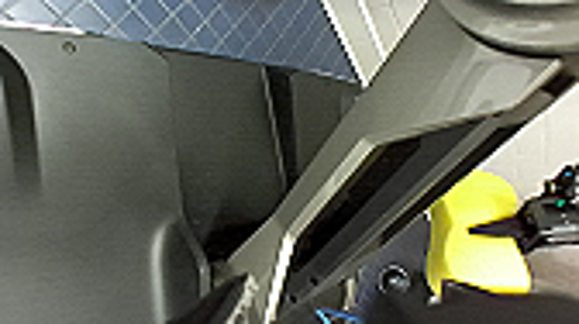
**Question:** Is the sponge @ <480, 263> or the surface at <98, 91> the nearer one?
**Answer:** The surface at <98, 91>

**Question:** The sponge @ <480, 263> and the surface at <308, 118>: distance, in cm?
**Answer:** 33.3 centimeters

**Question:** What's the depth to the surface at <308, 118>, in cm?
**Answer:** 49.3 centimeters

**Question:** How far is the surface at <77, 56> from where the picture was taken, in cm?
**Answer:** 28.0 centimeters

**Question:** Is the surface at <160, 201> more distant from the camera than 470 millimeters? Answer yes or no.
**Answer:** No

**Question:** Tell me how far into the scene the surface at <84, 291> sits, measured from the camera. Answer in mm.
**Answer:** 277 millimeters

